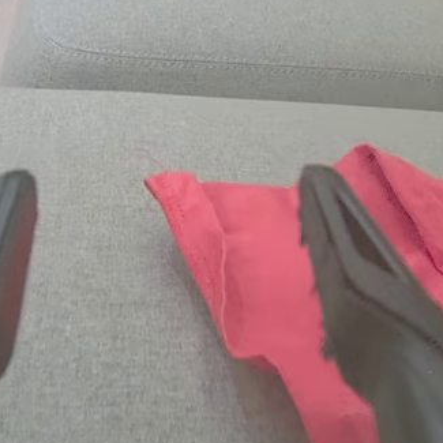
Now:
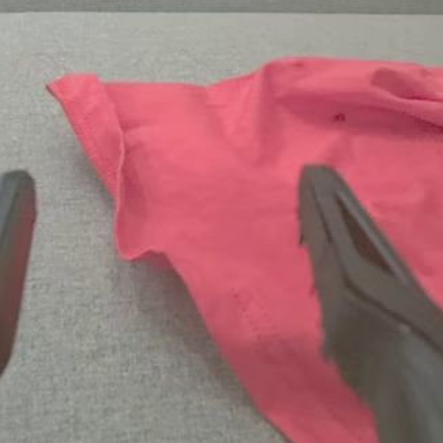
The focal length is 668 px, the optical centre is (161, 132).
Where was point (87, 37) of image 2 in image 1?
[168, 125]
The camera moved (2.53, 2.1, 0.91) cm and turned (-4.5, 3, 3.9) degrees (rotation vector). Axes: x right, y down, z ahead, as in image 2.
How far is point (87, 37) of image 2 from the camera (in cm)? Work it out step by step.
Match in image 1: (168, 125)
Lens distortion: small
Without the rotation = (168, 125) rotated by (4.5, -3, -3.9) degrees = (131, 73)
Parallax in x = 131 - 87 = 44 px
Pixels from centre = 131 - 161 = -30 px
Depth = (focal length * move right - pixels from centre * move ahead) / parallax = (668 * 2.53 - (-30) * 0.91) / 44 = (1690.04 - (-27.3)) / 44 = 1717.34 / 44 = 39.0 cm
